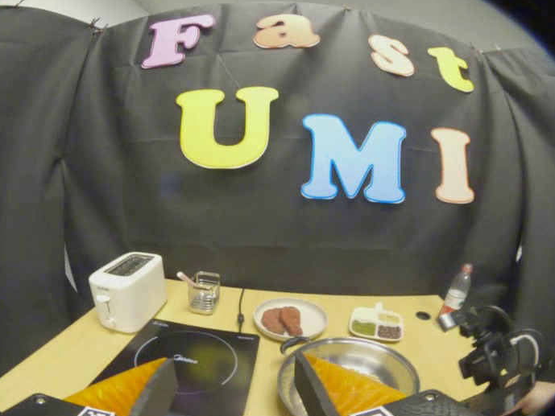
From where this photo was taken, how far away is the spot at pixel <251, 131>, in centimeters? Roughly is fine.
Around 81 cm
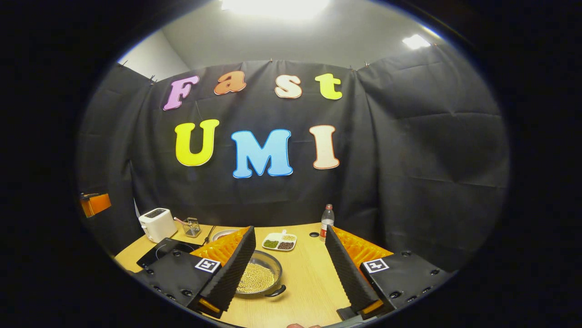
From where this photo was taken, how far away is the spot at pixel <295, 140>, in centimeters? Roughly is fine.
Around 84 cm
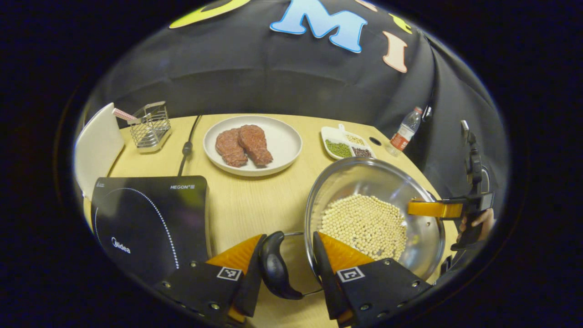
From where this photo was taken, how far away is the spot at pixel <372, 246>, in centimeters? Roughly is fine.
Around 17 cm
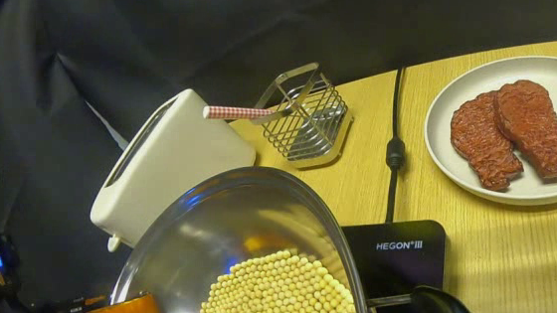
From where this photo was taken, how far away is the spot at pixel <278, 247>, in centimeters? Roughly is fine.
Around 24 cm
